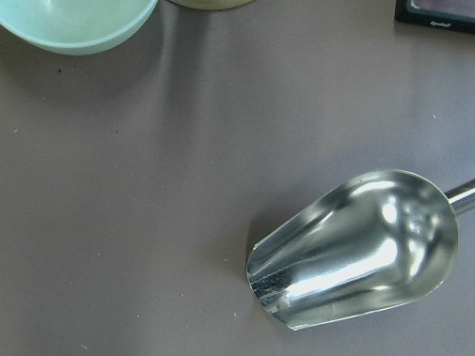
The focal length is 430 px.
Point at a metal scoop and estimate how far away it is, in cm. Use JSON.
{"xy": [359, 251], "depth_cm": 31.6}
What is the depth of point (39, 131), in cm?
33.8
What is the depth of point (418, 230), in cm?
30.9
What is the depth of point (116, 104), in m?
0.34
